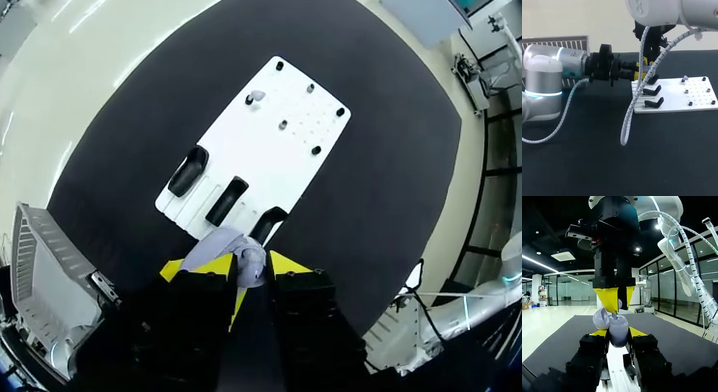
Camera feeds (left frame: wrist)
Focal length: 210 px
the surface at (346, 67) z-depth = 0.30 m
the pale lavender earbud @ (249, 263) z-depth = 0.13 m
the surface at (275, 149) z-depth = 0.28 m
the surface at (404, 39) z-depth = 0.36 m
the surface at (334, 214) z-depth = 0.30 m
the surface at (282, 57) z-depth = 0.28 m
